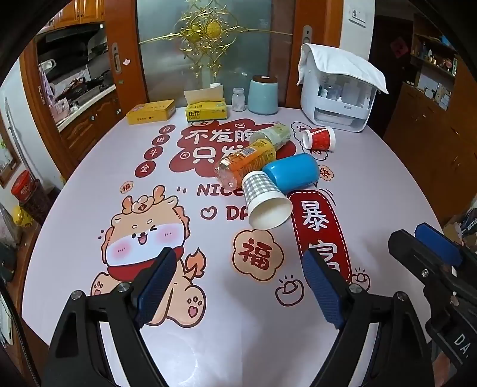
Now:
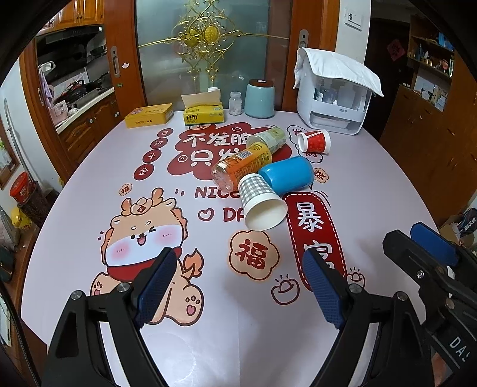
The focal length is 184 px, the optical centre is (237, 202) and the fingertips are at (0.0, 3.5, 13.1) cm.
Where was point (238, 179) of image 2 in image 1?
[242, 176]
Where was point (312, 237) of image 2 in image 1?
[317, 236]
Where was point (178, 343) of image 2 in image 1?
[180, 344]
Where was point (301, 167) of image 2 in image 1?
[306, 164]
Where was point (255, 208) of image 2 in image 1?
[260, 206]
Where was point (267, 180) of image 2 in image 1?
[271, 177]
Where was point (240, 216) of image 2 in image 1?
[244, 215]
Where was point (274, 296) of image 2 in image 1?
[278, 297]
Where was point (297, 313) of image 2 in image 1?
[301, 315]
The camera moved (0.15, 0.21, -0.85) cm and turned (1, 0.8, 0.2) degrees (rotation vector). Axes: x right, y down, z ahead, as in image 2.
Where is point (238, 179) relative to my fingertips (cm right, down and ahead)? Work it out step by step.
Match in image 1: (242, 176)
Lens distortion: small
Corrected for the turn = (242, 176) rotated by (-1, -0.8, -0.2) degrees = (239, 179)
Disparity in x = 239 - 238 = 1 px, too small to triangulate
Depth ~ 33.6 cm
Right of the camera = (x - centre x) * depth / focal length = (238 - 237) * 33.6 / 184 = 0.2 cm
Down from the camera = (y - centre y) * depth / focal length = (179 - 202) * 33.6 / 184 = -4.2 cm
From the fingertips = (right, down, depth) - fingertips = (0.2, -4.2, 33.6) - (0.0, 3.5, 13.1) = (0.2, -7.7, 20.5) cm
Between the fingers? no
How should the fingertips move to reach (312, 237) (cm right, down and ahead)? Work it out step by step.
Match in image 1: (317, 236)
Lens distortion: small
Corrected for the turn = (317, 236) rotated by (-1, -0.8, -0.2) degrees = (314, 239)
Disparity in x = 314 - 312 = 2 px, too small to triangulate
Depth ~ 30.6 cm
Right of the camera ~ 13.5 cm
Down from the camera ~ 6.3 cm
From the fingertips = (right, down, depth) - fingertips = (13.5, 6.3, 30.6) - (0.0, 3.5, 13.1) = (13.5, 2.8, 17.5) cm
Between the fingers? no
